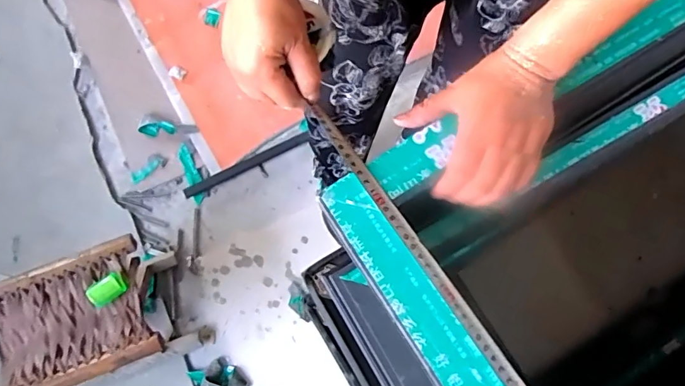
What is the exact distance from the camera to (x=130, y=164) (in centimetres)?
129.8

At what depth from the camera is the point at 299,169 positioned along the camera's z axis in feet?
4.193

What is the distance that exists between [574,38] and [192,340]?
1044 millimetres

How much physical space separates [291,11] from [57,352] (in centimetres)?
83.2

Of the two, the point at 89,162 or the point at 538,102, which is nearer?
the point at 538,102

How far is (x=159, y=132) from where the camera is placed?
1.300 m

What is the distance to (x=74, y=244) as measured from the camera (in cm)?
128.7

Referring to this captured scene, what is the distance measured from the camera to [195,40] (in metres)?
1.409

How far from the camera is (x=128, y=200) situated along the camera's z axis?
1.285 m

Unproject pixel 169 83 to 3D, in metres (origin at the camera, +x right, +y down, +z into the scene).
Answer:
(-0.486, -0.307, 1.354)

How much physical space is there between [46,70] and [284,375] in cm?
109.9

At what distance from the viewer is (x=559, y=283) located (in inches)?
50.14

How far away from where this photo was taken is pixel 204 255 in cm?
123.2

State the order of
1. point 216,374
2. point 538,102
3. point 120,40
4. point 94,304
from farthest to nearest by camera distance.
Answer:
point 120,40 > point 216,374 > point 94,304 > point 538,102

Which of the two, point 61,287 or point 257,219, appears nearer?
point 61,287

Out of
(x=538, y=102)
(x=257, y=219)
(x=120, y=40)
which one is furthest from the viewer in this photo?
(x=120, y=40)

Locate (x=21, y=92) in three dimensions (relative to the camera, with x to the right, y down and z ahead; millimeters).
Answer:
(-914, -284, 1365)

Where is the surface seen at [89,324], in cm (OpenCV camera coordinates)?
(-48.8, 25.4, 91.4)

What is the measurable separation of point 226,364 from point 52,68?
3.242 feet

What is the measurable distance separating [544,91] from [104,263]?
852 millimetres

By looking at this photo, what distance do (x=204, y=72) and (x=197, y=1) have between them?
234 millimetres

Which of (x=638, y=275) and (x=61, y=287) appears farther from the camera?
(x=638, y=275)

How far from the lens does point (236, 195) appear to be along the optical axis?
4.189 feet
